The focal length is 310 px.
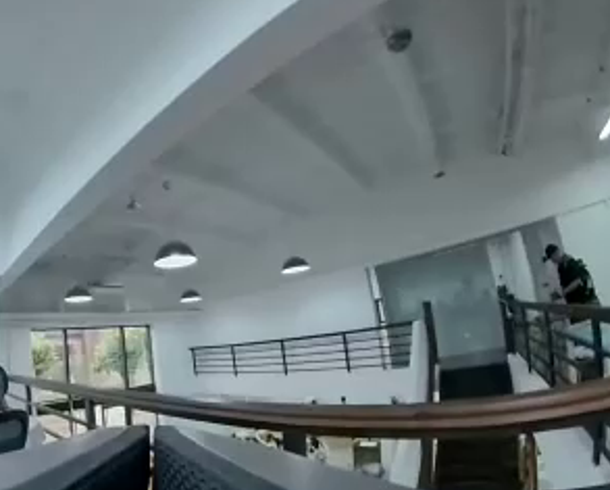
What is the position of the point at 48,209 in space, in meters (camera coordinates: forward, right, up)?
(1.781, -1.817, 0.322)

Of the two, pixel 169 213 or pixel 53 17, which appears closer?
pixel 53 17

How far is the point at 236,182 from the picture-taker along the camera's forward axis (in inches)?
199.45

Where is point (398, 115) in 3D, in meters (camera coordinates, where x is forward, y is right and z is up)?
(4.517, 1.345, 1.729)

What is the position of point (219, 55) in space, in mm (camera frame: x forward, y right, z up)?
(1091, -263, 718)

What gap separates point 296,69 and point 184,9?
2.08 meters

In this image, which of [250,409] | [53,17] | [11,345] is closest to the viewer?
[250,409]

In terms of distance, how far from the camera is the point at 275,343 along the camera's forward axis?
7383mm

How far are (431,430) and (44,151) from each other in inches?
128.66

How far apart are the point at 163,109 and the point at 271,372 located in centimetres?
707.8

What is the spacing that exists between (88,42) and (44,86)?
76.6cm

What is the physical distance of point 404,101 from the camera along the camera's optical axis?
13.910 ft

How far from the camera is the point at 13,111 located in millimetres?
2195

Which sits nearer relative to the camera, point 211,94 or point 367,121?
point 211,94

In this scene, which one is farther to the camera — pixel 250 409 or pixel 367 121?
pixel 367 121

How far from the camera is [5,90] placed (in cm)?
195.2

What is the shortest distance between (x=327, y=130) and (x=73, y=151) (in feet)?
11.21

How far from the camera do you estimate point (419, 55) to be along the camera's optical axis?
3.47 metres

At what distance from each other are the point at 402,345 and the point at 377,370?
2.357ft

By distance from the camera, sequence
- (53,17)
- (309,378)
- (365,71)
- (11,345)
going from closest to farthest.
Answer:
(53,17) → (365,71) → (11,345) → (309,378)

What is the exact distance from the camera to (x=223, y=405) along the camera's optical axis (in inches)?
38.67

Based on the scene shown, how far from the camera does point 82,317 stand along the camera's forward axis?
560.2 cm

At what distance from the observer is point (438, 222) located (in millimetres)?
6490
